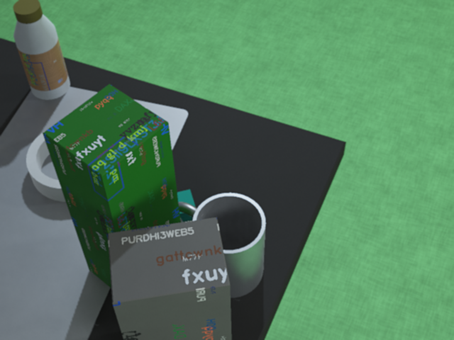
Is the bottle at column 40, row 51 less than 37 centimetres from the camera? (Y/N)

N

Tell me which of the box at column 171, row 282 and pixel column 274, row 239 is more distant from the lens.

pixel column 274, row 239

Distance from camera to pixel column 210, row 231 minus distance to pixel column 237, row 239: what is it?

roughly -17.9 centimetres

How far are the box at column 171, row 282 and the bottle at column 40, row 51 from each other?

roughly 40.1 centimetres

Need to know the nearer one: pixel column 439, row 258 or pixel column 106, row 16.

pixel column 439, row 258

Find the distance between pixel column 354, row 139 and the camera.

roughly 166.7 centimetres

